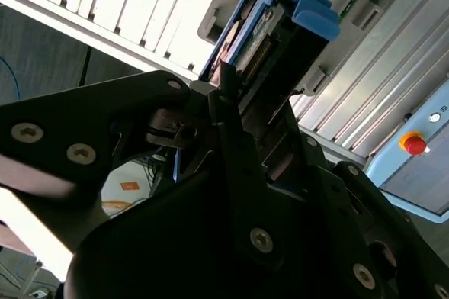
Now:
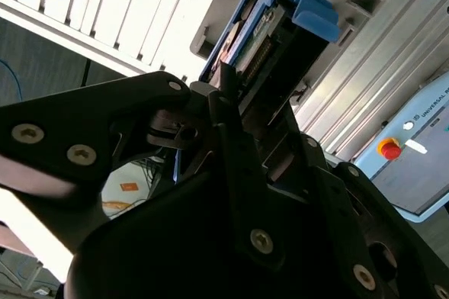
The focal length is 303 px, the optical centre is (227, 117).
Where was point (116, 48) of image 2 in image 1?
[117, 33]
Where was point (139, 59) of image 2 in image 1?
[141, 45]
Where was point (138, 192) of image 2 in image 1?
[139, 191]
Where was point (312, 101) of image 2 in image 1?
[330, 91]
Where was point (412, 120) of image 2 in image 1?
[438, 112]
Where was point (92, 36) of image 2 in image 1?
[91, 20]
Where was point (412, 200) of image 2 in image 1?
[434, 199]
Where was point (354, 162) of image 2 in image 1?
[373, 158]
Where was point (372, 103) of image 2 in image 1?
[393, 94]
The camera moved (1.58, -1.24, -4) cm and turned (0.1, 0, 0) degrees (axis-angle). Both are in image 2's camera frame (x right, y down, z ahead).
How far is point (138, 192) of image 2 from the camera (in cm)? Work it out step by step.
Match in image 1: (139, 191)
Lens distortion: small
With the camera's turn undone = (139, 191) rotated by (-0.1, 0, 0) degrees = (139, 192)
Shift in x = 139 - 138 = 1 px, too small to triangulate
Depth ~ 159.8 cm
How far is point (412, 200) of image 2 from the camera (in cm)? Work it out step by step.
Match in image 1: (434, 199)
Lens distortion: small
With the camera's turn undone = (434, 199) rotated by (-0.1, 0, 0) degrees = (434, 200)
Shift in x = 434 - 412 = 22 px
Pixels from centre = 434 - 227 = 207 px
Depth = (focal length * move right - pixels from centre * move ahead) / shift = (303 * 1.58 - 207 * (-4)) / 22 = (478.74 - (-828)) / 22 = 1306.74 / 22 = 59.4 cm
